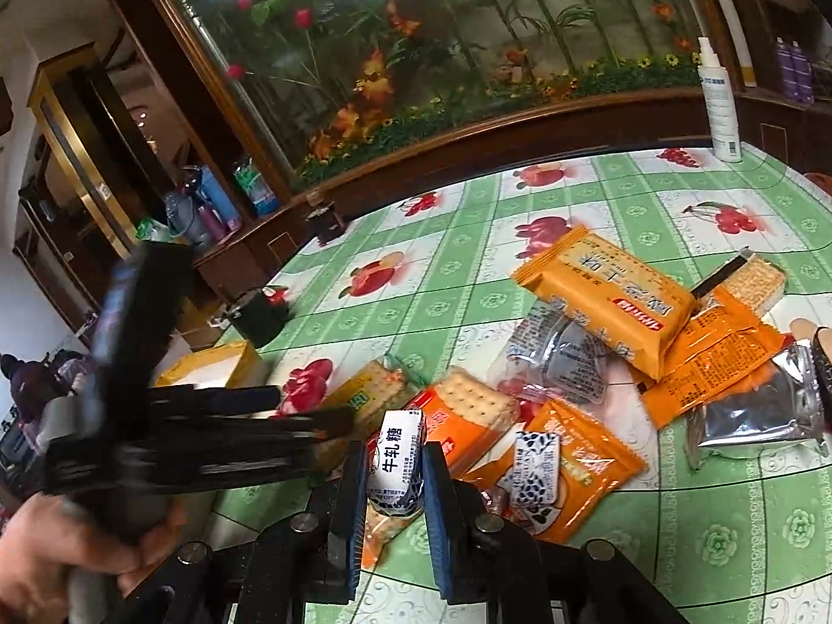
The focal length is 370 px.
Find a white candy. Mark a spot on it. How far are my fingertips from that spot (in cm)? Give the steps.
Where the fingertips would meet: at (392, 456), depth ≈ 12.9 cm
White candy: at (396, 466), depth ≈ 11.1 cm
Forward = object depth − fingertip depth = 11.1 − 12.9 = -1.8 cm
Right of the fingertips ≈ 0.1 cm
Down from the fingertips ≈ -0.2 cm
Distance = √(forward² + right² + down²) = √((-1.8)² + 0.1² + (-0.2)²) = 1.8 cm
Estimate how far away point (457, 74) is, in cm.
94.6
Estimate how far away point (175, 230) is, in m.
1.548
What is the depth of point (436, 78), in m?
0.976
